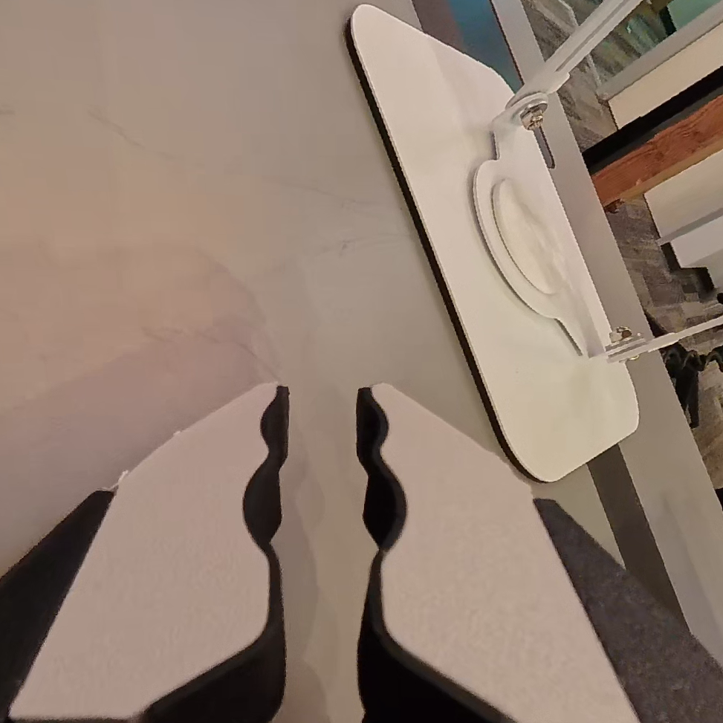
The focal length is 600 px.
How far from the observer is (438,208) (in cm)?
27.2

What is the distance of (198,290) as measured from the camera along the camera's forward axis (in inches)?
6.44

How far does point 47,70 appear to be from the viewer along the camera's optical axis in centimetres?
15.6

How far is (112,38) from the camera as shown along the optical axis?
17.7cm

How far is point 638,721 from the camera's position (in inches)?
2.39

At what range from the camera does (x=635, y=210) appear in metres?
3.570

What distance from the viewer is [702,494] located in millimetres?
407

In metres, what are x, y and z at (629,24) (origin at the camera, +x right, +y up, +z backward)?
(2.053, 2.556, -5.264)

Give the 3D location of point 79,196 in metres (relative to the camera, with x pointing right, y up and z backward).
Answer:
(-0.070, 0.038, -0.148)

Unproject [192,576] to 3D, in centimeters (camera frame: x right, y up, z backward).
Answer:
(-2.3, -2.9, -7.4)

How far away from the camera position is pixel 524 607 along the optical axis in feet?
0.241

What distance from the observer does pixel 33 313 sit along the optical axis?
12.7 cm

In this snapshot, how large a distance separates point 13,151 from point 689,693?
0.163 meters
